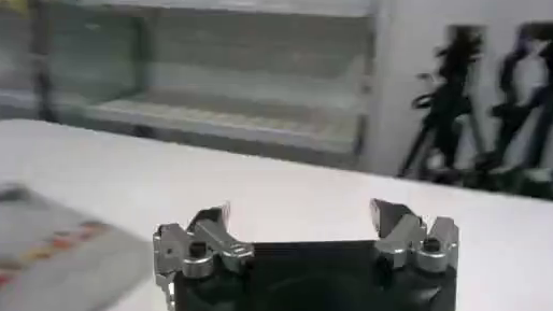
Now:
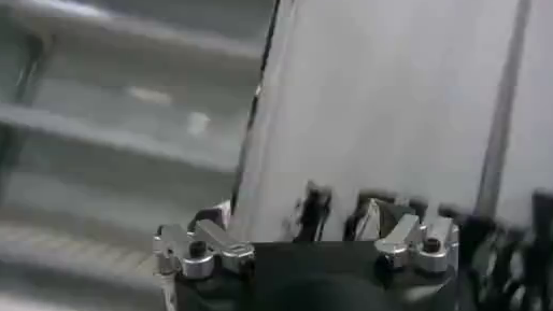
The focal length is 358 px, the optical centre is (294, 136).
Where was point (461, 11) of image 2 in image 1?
out of view
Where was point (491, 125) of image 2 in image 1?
out of view
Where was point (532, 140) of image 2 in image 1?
out of view
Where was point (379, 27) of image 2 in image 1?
out of view
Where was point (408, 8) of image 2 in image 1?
out of view
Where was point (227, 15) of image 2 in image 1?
out of view
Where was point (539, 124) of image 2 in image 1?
out of view
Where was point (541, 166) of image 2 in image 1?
out of view
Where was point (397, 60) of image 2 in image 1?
out of view
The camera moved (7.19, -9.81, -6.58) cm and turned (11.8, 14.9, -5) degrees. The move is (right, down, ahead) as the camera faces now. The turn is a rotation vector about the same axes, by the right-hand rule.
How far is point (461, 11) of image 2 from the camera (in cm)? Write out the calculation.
Match in image 1: out of view, so can't triangulate
Estimated depth ≈ 156.6 cm
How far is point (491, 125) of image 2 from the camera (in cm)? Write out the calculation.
Match in image 1: out of view, so can't triangulate
Estimated depth ≈ 160.9 cm
